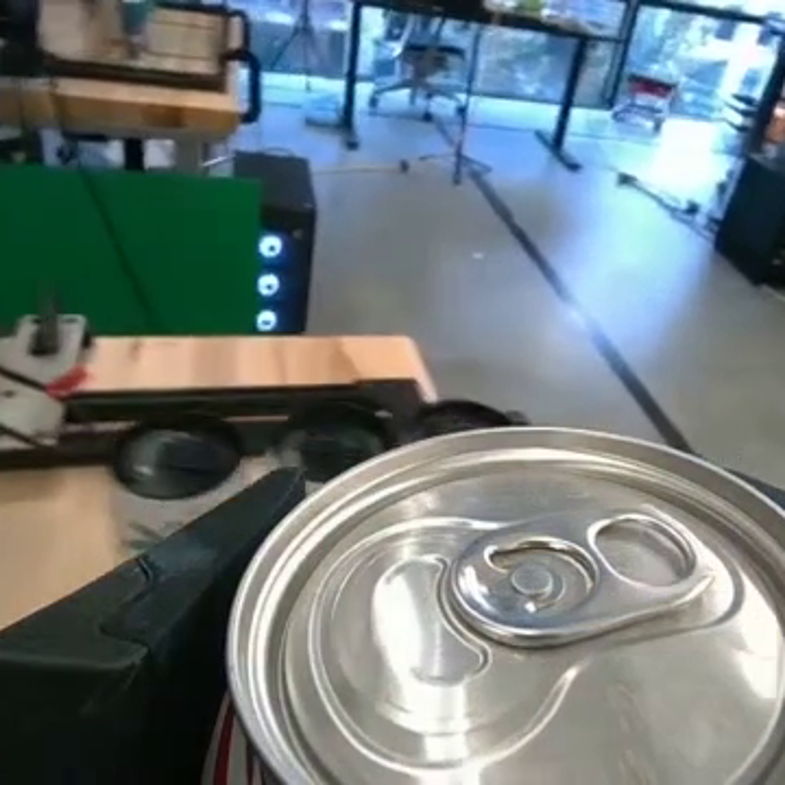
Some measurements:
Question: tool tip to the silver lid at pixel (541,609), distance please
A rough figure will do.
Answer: 0.05 metres.

